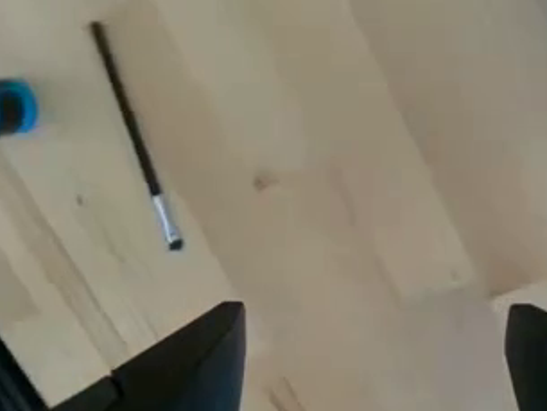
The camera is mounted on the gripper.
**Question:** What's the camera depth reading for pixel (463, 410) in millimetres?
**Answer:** 351 millimetres

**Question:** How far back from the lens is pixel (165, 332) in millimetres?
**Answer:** 395 millimetres

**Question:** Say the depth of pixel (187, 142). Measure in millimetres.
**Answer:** 350 millimetres

